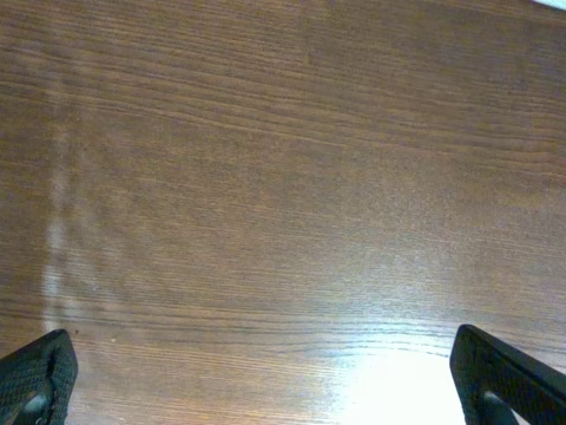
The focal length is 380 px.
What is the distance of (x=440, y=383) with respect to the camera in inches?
13.02

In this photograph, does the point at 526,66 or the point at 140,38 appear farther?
the point at 526,66

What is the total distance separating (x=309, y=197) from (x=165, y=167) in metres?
0.11

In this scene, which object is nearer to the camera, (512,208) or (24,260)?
(24,260)

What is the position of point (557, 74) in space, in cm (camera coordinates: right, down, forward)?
(20.2, -10.2, 28.9)

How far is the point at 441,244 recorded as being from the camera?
1.008ft

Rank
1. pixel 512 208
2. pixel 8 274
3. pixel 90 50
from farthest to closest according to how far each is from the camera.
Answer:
pixel 512 208 → pixel 8 274 → pixel 90 50

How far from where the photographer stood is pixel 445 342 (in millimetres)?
324

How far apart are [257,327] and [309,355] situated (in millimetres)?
50

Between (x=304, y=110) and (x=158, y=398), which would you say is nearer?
(x=304, y=110)

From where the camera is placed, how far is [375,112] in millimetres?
283

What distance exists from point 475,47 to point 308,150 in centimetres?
14.1

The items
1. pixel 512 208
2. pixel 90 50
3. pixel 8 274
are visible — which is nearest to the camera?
pixel 90 50

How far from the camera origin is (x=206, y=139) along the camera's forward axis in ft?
0.91

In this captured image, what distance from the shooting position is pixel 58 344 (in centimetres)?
8.6

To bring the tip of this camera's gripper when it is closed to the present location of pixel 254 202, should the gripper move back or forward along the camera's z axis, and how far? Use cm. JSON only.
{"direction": "forward", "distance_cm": 19.3}

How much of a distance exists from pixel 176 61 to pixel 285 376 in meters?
0.26

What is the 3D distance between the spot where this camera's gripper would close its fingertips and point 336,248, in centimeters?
21.0

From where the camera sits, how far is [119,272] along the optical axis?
28.9 centimetres

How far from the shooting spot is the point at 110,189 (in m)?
0.28

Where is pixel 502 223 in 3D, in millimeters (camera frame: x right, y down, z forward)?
(173, 9, 308)

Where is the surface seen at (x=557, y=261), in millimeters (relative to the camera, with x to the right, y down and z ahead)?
(223, 40, 318)

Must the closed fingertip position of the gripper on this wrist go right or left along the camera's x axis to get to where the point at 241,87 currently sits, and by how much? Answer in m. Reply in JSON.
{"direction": "left", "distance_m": 0.025}

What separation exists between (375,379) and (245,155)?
0.707ft

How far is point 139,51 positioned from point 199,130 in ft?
0.22

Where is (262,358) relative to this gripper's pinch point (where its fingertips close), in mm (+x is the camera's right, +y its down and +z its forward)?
(-12, 85, 217)

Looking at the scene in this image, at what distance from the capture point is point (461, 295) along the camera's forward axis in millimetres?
317
